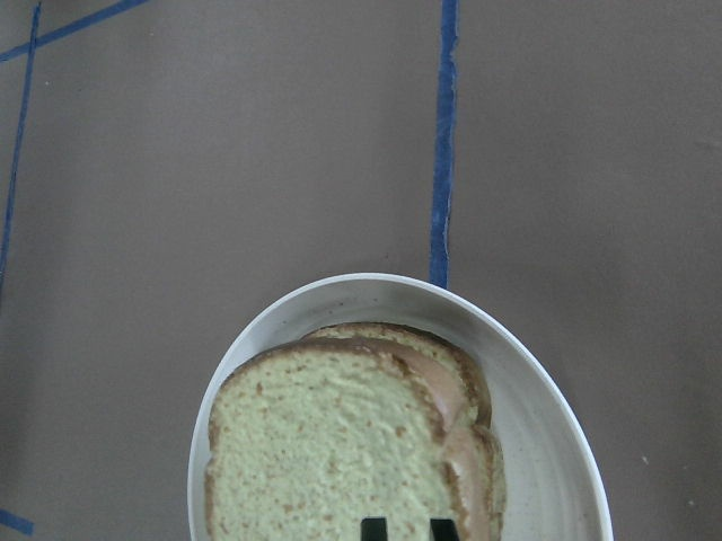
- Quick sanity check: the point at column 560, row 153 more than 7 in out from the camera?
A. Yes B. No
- A.
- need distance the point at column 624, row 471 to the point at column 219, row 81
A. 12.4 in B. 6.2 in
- A.
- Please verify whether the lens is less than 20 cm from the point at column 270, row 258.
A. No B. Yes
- A.
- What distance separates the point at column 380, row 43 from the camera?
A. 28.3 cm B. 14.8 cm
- A.
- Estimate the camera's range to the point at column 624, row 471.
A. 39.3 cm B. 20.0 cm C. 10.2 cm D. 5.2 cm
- B.
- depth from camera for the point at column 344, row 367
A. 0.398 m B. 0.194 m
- B.
